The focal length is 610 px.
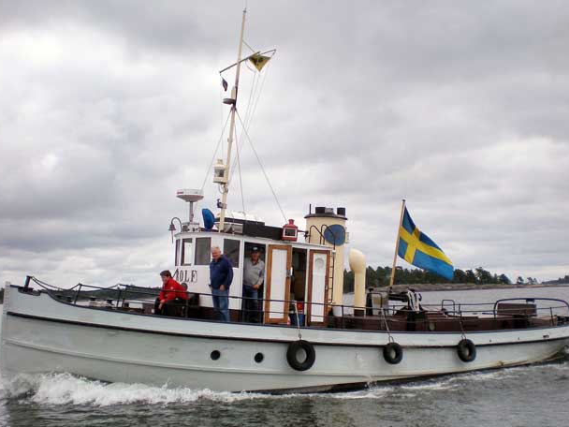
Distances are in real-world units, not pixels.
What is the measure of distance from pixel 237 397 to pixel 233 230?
143 inches

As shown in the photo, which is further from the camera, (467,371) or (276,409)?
(467,371)

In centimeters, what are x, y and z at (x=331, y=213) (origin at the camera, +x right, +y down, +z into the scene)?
(131, 2, 1697)

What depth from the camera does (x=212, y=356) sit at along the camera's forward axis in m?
12.5

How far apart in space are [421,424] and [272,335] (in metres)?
3.51

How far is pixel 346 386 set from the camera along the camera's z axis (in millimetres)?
13944

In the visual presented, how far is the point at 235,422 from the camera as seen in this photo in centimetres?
1112

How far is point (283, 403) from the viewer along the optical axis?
41.1 feet

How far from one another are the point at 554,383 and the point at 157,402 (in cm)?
1000

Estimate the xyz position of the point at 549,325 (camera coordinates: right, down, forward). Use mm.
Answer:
(8233, 3475, 18841)

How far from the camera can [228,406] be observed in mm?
12017

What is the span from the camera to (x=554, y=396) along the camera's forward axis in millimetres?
14060

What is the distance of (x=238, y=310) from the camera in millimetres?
12709

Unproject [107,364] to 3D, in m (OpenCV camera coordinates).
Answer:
(-3.49, 2.98, 12.18)

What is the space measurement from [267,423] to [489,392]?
602 cm

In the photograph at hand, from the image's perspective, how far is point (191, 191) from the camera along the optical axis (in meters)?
14.6

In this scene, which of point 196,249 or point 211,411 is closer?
point 211,411

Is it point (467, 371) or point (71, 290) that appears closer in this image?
point (71, 290)

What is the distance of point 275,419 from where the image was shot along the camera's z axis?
37.3ft

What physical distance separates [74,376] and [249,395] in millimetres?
3512

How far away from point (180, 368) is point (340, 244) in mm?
6150
